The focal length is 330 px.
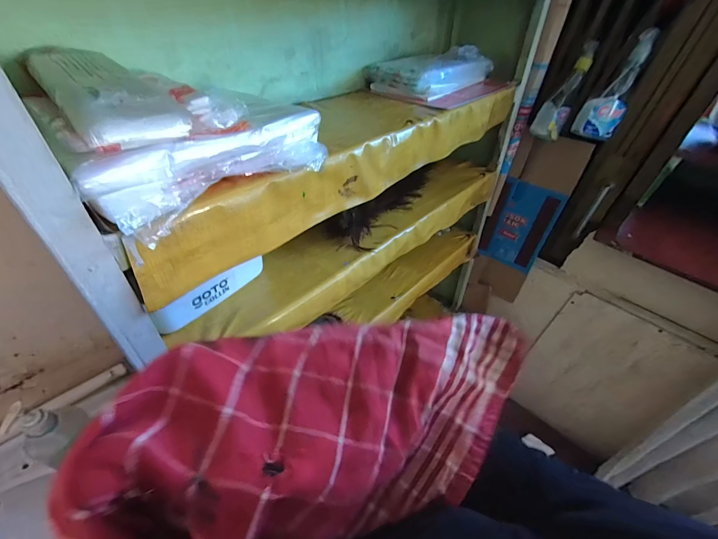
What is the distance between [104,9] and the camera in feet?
1.188

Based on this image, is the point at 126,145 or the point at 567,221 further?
the point at 567,221

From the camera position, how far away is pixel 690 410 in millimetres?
934

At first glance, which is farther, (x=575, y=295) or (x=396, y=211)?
(x=575, y=295)

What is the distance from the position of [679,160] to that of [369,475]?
1.240 metres

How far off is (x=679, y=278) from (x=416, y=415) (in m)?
0.848

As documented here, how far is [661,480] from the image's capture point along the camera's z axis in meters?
1.100

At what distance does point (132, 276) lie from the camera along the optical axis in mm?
298

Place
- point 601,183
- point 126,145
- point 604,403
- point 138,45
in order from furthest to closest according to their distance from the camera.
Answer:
point 604,403 > point 601,183 > point 138,45 > point 126,145

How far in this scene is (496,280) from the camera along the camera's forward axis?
1121 mm

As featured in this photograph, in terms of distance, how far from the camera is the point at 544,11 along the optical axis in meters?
0.704

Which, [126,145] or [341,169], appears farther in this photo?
[341,169]

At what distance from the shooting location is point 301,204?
41.1 centimetres

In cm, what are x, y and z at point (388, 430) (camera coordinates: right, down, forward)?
(2.4, 13.0, 26.6)

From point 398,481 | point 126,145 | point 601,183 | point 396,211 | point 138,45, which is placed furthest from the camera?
point 601,183

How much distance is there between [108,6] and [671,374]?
139.1 centimetres

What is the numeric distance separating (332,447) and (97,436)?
147 mm

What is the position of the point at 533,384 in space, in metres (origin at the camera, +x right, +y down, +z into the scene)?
(0.672, 0.444, 1.262)

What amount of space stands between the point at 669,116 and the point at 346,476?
39.42 inches

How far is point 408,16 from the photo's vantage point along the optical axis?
71.1cm

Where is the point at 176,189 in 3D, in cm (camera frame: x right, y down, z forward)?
(-15.8, -7.0, 28.4)

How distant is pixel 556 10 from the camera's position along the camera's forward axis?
71.2 cm

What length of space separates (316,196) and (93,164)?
230 mm
